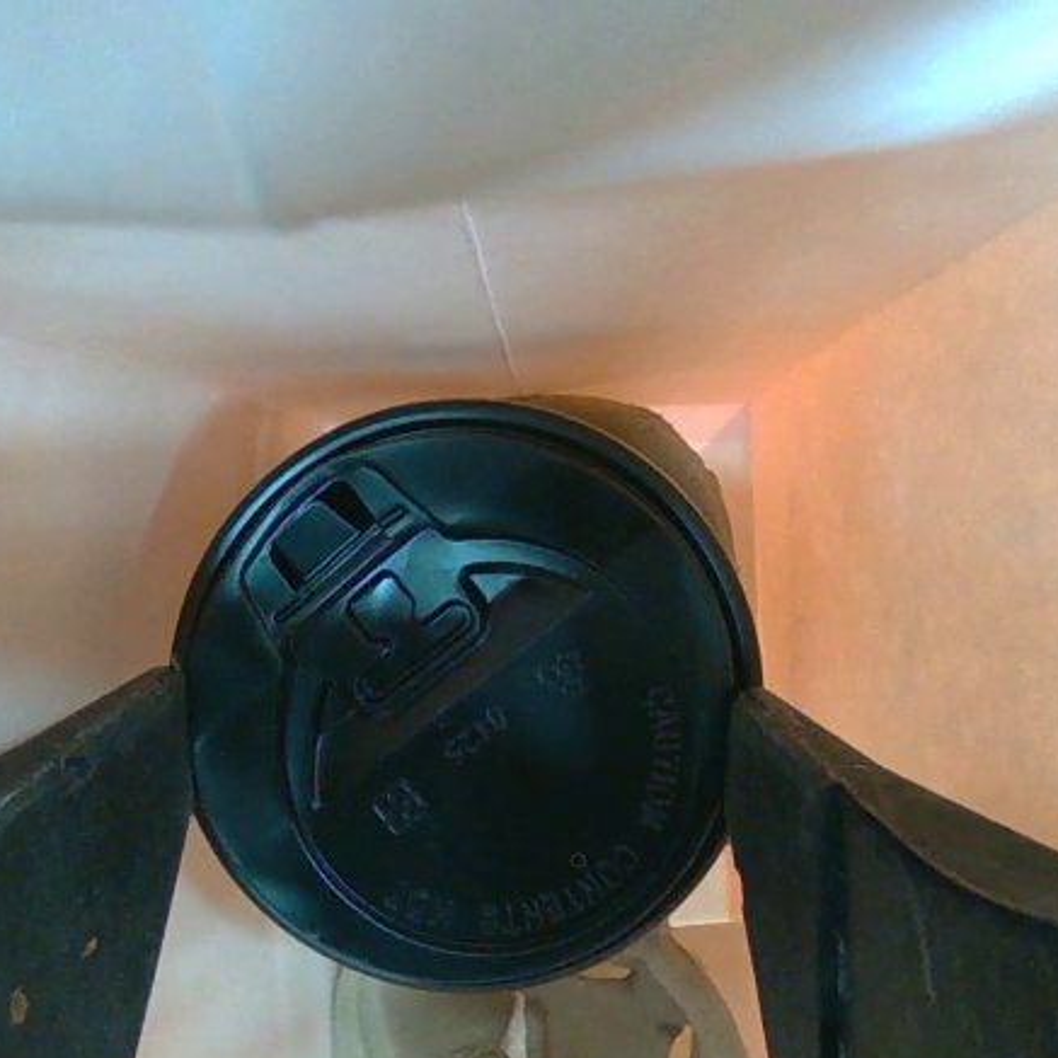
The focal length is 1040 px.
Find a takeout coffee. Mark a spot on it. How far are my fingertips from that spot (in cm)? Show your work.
Where the fingertips would meet: at (458, 701), depth ≈ 14.9 cm
Takeout coffee: at (466, 691), depth ≈ 14.6 cm
Ahead = object depth - fingertip depth = 14.6 - 14.9 = -0.3 cm
Right of the fingertips ≈ 0.1 cm
Down from the fingertips ≈ -0.2 cm
Distance = sqrt(ahead^2 + right^2 + down^2) = sqrt((-0.3)^2 + 0.1^2 + (-0.2)^2) = 0.4 cm
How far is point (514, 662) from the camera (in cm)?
14.5
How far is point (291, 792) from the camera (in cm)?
14.6
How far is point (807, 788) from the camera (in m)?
0.105
